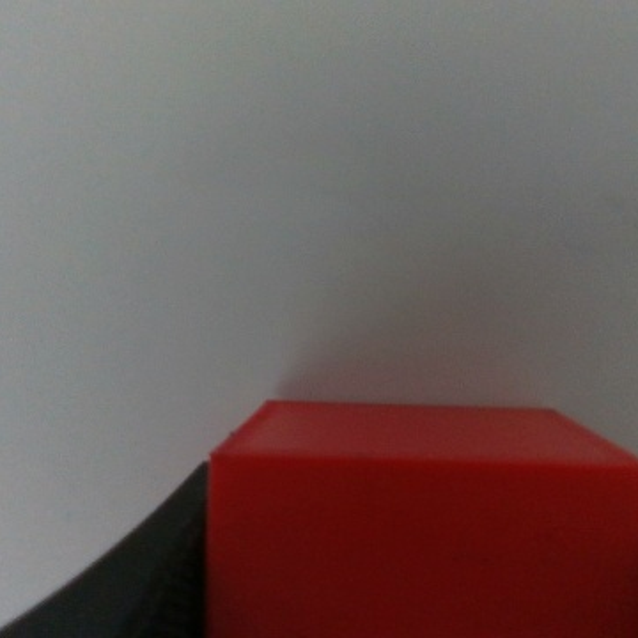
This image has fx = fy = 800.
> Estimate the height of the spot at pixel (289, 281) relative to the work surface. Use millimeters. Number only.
0
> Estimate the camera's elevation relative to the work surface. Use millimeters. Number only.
132
